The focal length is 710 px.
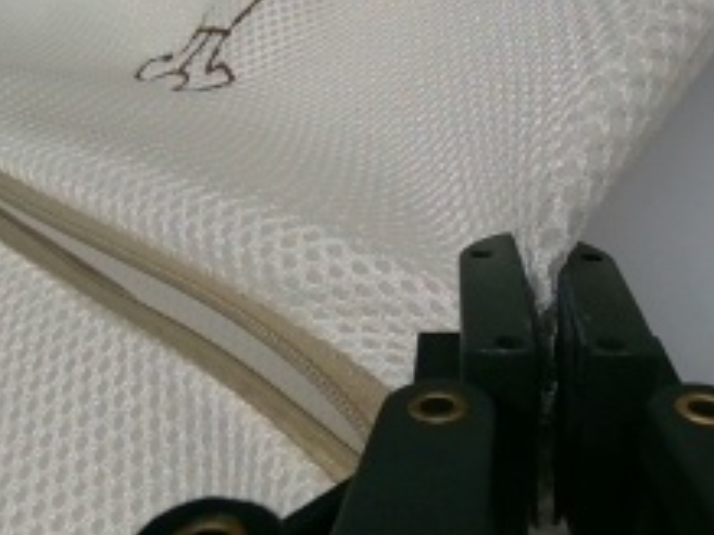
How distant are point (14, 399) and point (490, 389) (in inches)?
4.86

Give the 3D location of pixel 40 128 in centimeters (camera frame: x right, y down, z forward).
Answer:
(-8.6, -3.8, 21.1)

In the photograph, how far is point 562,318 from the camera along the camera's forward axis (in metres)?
0.087

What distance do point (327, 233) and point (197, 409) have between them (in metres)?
0.039

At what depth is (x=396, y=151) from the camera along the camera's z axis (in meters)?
0.192

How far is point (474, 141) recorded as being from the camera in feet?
0.594

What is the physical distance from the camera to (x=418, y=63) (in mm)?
207

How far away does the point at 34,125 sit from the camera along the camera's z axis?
0.700 feet

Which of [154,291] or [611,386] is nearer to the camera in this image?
[611,386]

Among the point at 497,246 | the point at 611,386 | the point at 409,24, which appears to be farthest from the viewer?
the point at 409,24

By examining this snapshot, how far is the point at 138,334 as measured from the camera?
155 millimetres

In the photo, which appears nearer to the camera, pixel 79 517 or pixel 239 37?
pixel 79 517

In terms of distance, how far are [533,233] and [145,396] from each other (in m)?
0.081

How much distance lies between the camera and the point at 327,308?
0.123 meters

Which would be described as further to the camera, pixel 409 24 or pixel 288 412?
pixel 409 24

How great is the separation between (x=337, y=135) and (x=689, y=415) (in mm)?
153

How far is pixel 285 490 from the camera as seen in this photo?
11.3cm

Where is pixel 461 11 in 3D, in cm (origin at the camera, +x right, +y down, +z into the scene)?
(3.1, -7.6, 20.9)

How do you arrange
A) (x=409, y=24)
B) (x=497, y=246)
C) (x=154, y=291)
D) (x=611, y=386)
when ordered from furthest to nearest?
1. (x=409, y=24)
2. (x=154, y=291)
3. (x=497, y=246)
4. (x=611, y=386)

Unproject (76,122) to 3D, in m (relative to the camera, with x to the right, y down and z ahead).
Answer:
(-0.078, -0.041, 0.216)

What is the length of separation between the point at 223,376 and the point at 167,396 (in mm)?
12

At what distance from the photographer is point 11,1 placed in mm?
319

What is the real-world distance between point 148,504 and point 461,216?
90 millimetres
